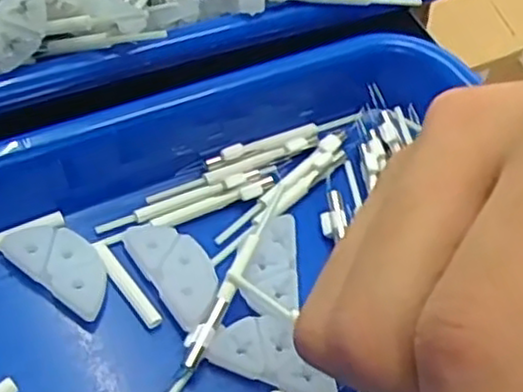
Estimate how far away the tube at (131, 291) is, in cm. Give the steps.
Endpoints: (94, 243), (157, 327)
True size ≈ 3.4 cm
Size in pixels = √((157 - 94)² + (327 - 243)²) = 105 px
Focal length ≈ 710 px
Depth = focal length · true size / size in pixels = 710 · 3.4 / 105 = 23.0 cm
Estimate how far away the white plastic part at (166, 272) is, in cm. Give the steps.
Endpoints: (133, 227), (201, 322)
True size ≈ 3.8 cm
Size in pixels = √((201 - 133)² + (322 - 227)²) = 117 px
Depth = focal length · true size / size in pixels = 710 · 3.8 / 117 = 23.1 cm
